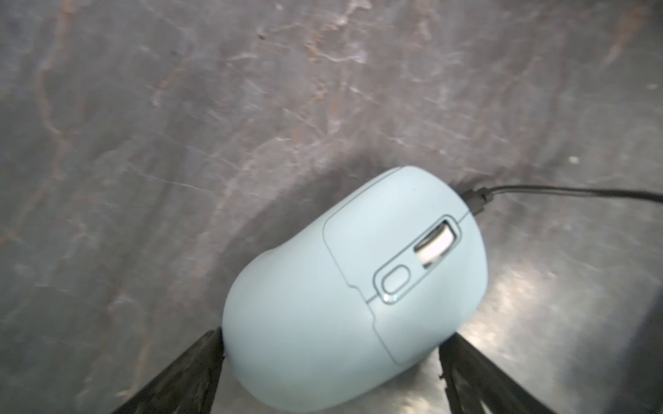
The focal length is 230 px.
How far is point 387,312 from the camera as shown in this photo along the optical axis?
0.071 metres

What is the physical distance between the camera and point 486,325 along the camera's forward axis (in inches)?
4.02

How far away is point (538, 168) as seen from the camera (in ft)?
0.343

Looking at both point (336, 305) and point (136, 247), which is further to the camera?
point (136, 247)

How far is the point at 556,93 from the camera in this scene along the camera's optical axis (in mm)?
106

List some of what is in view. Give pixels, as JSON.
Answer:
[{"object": "black cable", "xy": [574, 192]}]

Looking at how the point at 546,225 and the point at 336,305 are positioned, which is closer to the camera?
the point at 336,305

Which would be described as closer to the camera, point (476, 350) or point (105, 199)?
point (476, 350)

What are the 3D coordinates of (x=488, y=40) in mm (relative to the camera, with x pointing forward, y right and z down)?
(109, 74, -73)

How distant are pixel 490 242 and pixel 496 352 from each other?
0.045 metres

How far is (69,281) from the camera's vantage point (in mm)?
111

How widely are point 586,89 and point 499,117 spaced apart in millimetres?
40

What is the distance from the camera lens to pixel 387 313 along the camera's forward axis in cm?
7.1

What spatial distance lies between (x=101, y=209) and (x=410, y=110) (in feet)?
0.505

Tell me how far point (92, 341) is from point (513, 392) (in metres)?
0.168

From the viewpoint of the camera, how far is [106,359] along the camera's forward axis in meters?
0.109

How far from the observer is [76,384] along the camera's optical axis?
109 mm

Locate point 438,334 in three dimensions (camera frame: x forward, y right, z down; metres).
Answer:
(0.076, 0.035, 0.039)
